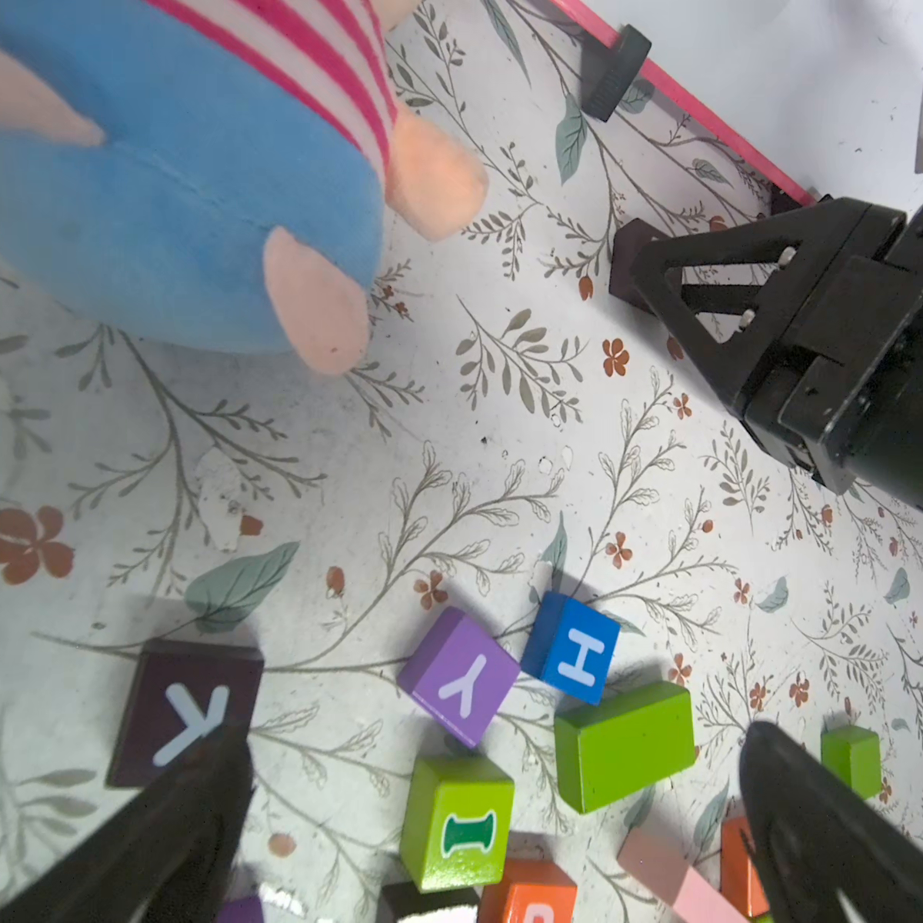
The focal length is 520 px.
**Of the gripper's right or left sides in the wrist camera view, which one lacks the pale pink block @ (648, 857)?**
left

**If the camera rolled a half turn around its lens axis, which side of the image would the whiteboard @ (808, 71) be on, left or right?**
left

